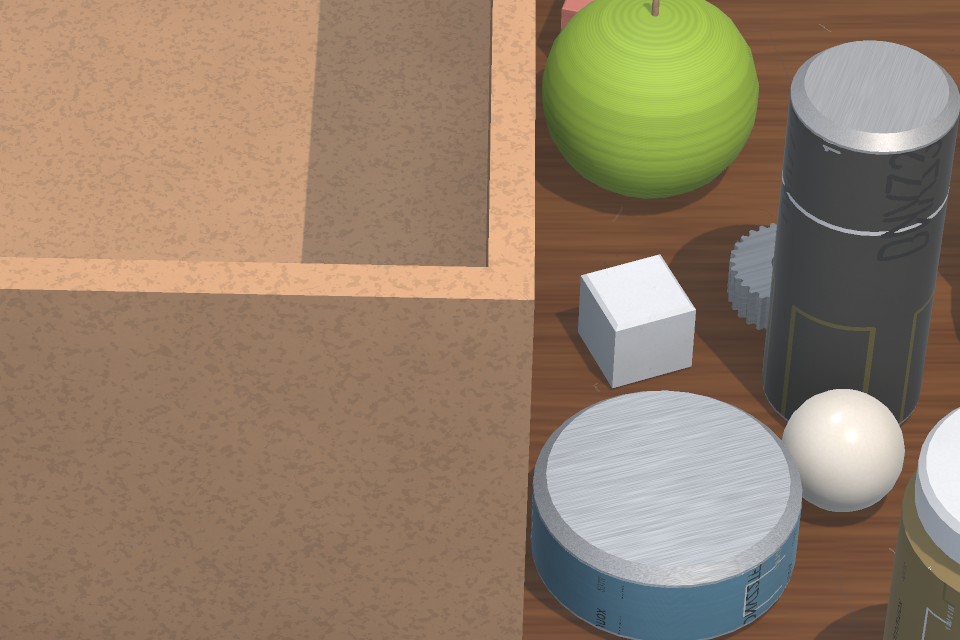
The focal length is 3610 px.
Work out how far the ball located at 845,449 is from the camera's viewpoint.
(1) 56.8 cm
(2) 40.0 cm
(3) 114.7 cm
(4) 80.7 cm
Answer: 3
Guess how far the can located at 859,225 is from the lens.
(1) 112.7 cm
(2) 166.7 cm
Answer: 1
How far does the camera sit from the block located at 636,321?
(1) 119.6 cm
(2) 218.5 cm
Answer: 1
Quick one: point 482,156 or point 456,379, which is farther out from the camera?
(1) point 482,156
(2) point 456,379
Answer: 1
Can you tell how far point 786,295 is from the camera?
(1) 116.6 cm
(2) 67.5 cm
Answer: 1
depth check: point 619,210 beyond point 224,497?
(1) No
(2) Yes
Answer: 2
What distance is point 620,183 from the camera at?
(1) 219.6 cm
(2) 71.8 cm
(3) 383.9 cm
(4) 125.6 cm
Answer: 4
